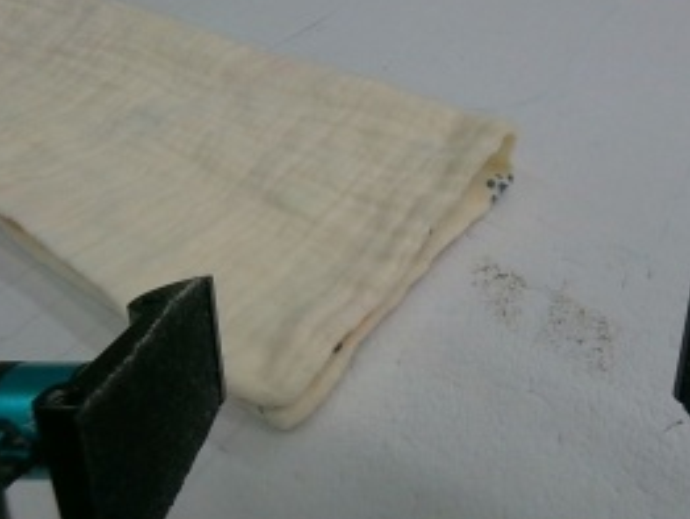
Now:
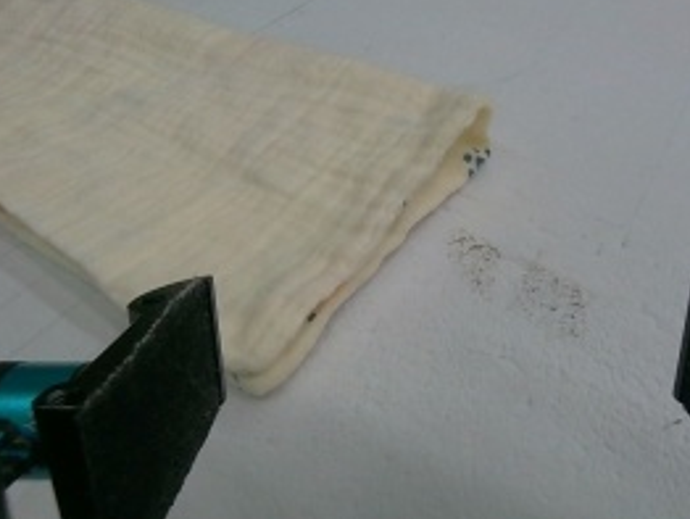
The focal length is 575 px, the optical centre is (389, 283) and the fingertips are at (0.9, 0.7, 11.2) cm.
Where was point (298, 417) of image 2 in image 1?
[325, 452]
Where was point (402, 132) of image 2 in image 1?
[426, 157]
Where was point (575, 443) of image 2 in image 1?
[607, 483]
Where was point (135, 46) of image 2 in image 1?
[153, 61]
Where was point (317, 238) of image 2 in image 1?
[341, 265]
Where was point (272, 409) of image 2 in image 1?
[298, 443]
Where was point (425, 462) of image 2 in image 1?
[455, 501]
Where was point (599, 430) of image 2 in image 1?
[631, 470]
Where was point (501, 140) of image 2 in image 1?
[523, 166]
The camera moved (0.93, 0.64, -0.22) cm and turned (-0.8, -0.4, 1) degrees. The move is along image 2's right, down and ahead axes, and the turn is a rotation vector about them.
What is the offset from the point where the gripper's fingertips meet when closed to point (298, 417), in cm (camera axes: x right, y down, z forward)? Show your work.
In image 1: (325, 452)
Lens distortion: small
With the camera's turn undone = (325, 452) rotated by (0.8, 0.4, -1) degrees = (332, 444)
Shift in x = 332 − 298 = 34 px
Pixels from centre = 332 − 389 = -57 px
Depth = (focal length × move right − pixels from centre × move ahead) ÷ shift = (575 × 0.93 − (-57) × (-0.22)) ÷ 34 = (534.75 − 12.54) ÷ 34 = 522.21 ÷ 34 = 15.4 cm
Right of the camera = (x − centre x) × depth ÷ focal length = (298 − 389) × 15.4 ÷ 575 = -2.4 cm
Down from the camera = (y − centre y) × depth ÷ focal length = (417 − 283) × 15.4 ÷ 575 = 3.6 cm
Offset = (right, down, depth) − fingertips = (-2.4, 3.6, 15.4) − (0.9, 0.7, 11.2) = (-3.3, 2.9, 4.2) cm
Would closing now pinch that exact spot? no
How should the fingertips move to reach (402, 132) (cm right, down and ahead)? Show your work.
In image 1: (426, 157)
Lens distortion: small
With the camera's turn undone = (426, 157) rotated by (0.8, 0.4, -1) degrees = (428, 148)
Shift in x = 428 − 402 = 26 px
Pixels from centre = 428 − 389 = 39 px
Depth = (focal length × move right − pixels from centre × move ahead) ÷ shift = (575 × 0.93 − 39 × (-0.22)) ÷ 26 = (534.75 − (-8.58)) ÷ 26 = 543.33 ÷ 26 = 20.9 cm
Right of the camera = (x − centre x) × depth ÷ focal length = (402 − 389) × 20.9 ÷ 575 = 0.5 cm
Down from the camera = (y − centre y) × depth ÷ focal length = (132 − 283) × 20.9 ÷ 575 = -5.5 cm
Offset = (right, down, depth) − fingertips = (0.5, -5.5, 20.9) − (0.9, 0.7, 11.2) = (-0.4, -6.2, 9.7) cm
Would closing now pinch that exact spot? no
